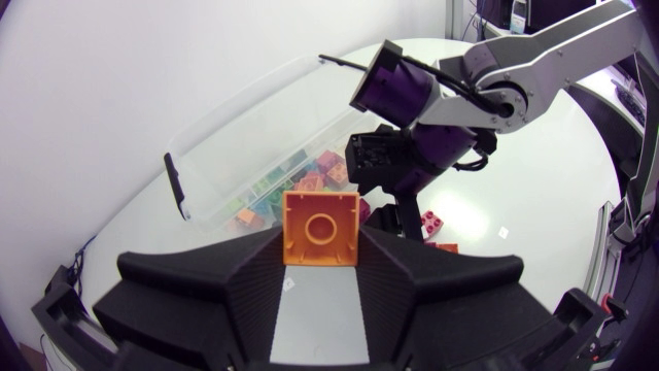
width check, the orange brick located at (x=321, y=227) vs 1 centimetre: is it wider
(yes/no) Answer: Yes.
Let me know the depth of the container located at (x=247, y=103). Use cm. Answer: 34.3
